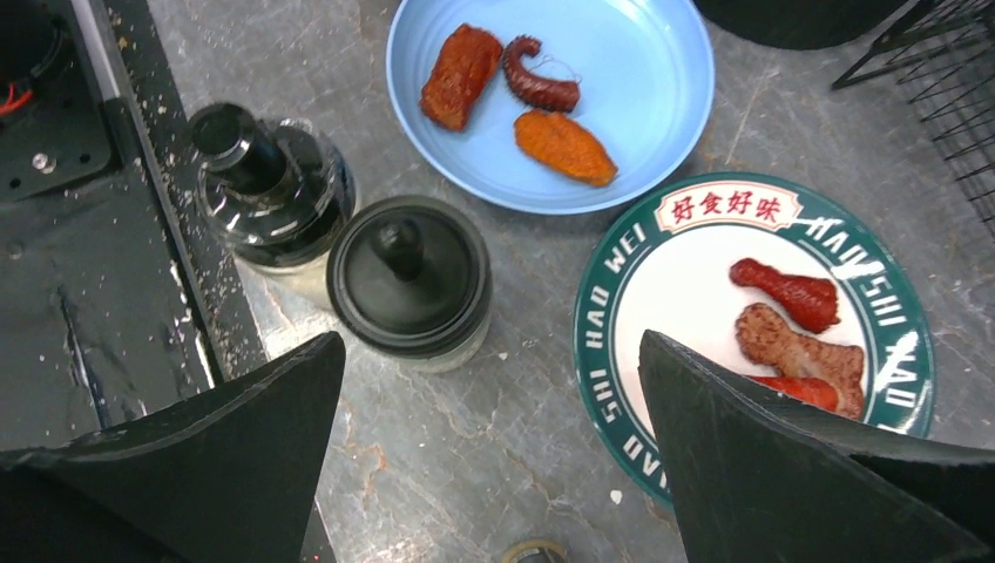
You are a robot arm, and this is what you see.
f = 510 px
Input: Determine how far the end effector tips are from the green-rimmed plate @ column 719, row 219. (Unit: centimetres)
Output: Approximately 21.2 cm.
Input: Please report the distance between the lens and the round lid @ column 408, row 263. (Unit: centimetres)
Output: Approximately 16.3 cm.
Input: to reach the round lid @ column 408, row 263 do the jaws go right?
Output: No.
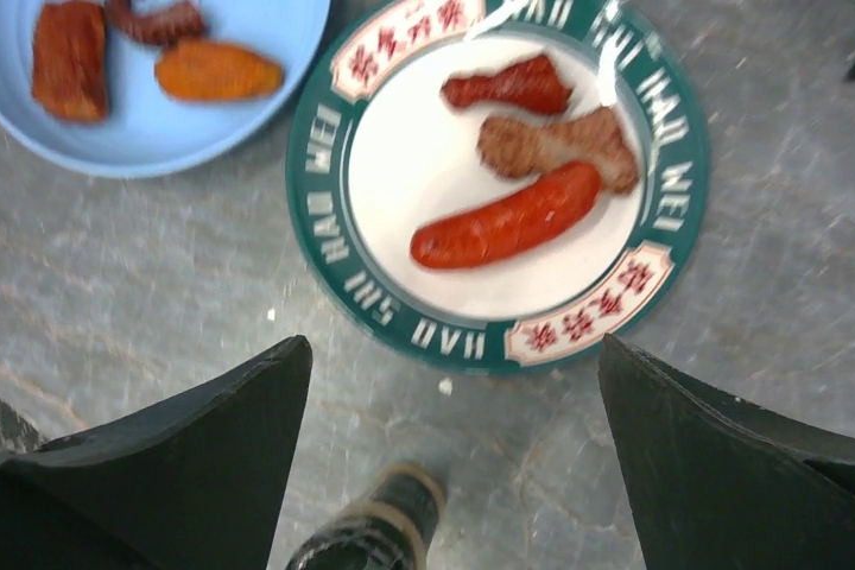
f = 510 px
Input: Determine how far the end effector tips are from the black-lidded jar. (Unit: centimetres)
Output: Approximately 6.4 cm.
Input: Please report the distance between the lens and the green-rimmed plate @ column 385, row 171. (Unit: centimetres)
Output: Approximately 26.3 cm.
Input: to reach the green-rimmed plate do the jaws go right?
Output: No.
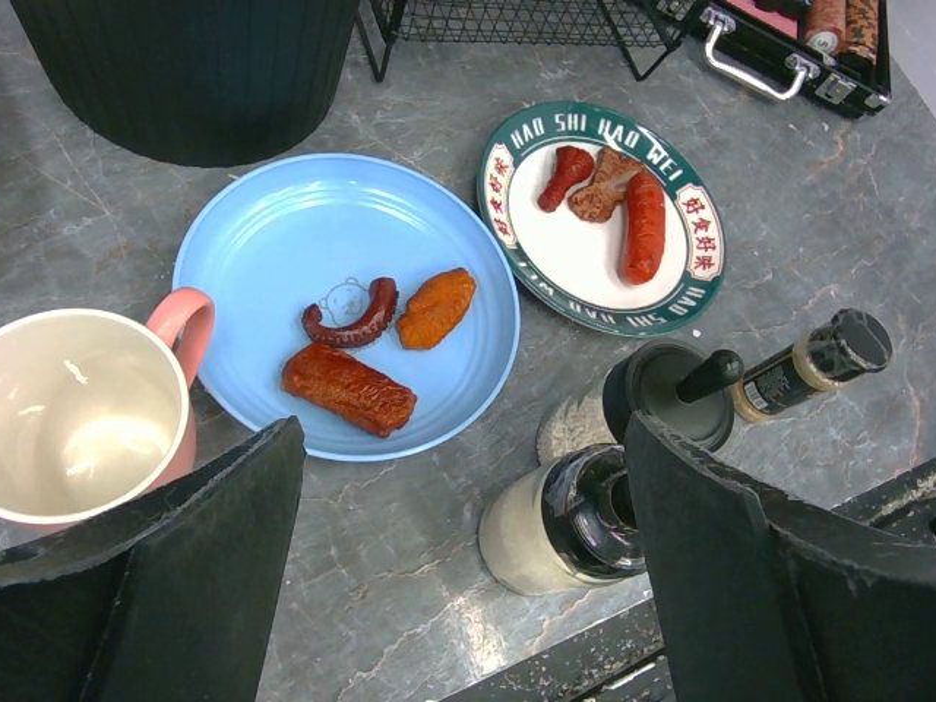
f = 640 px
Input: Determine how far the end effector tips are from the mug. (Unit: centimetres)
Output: Approximately 23.0 cm.
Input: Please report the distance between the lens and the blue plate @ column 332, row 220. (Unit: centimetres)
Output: Approximately 40.4 cm.
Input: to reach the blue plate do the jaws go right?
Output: No.
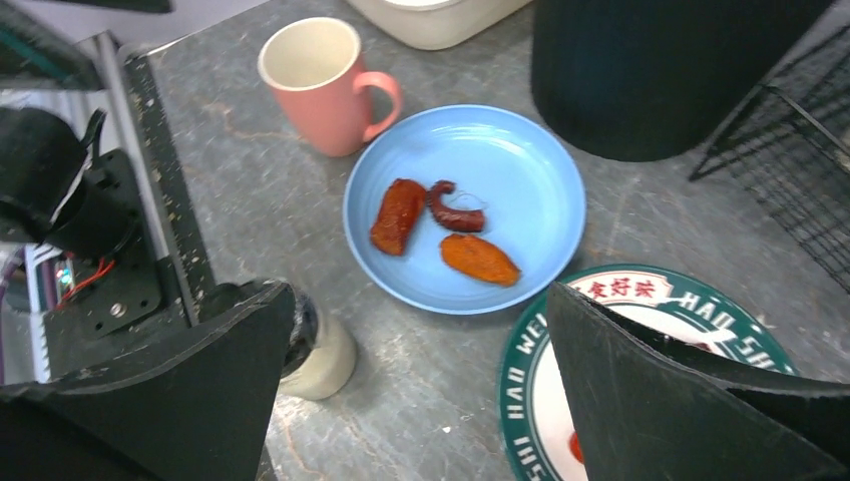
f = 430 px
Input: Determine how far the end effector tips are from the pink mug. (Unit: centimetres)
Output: Approximately 31.6 cm.
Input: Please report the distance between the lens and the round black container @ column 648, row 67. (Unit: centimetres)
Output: Approximately 29.2 cm.
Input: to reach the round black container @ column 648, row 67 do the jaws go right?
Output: Yes.
